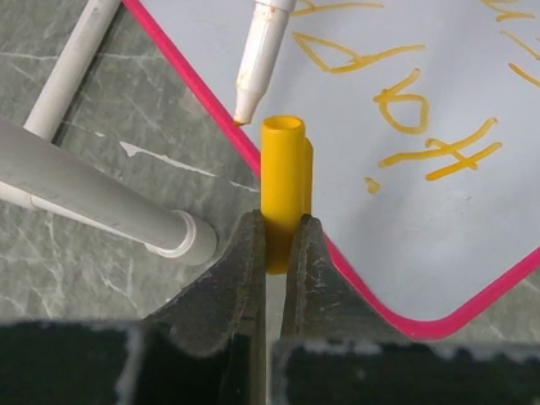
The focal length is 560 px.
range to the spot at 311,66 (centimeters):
26.0
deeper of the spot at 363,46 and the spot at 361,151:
spot at 363,46
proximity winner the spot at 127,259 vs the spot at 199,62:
spot at 199,62
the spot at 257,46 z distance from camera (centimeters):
13.0
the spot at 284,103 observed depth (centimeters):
24.3
